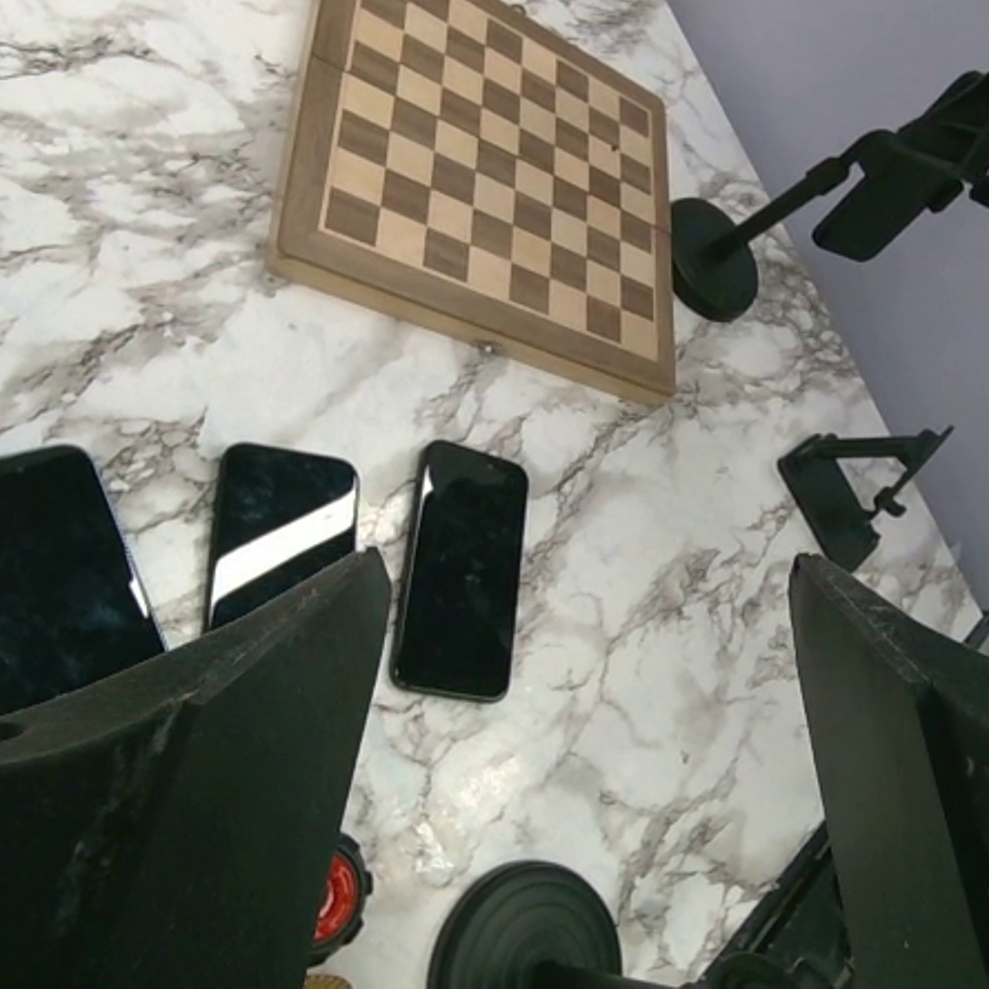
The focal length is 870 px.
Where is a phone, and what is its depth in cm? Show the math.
Pixel: (452, 650)
Opposite edges: (446, 694), (481, 454)
Size in the image = sqrt((481 - 446)**2 + (694 - 454)**2) = 243 px
True size ~ 14.3 cm
Distance = focal length * true size / size in the image = 870 * 14.3 / 243 = 51.2 cm
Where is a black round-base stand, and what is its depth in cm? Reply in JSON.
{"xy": [714, 283], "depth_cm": 72.4}
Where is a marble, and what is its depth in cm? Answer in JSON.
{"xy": [101, 78], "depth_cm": 46.5}
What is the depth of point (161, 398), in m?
0.43
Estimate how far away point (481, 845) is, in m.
0.46
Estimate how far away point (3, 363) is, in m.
0.39
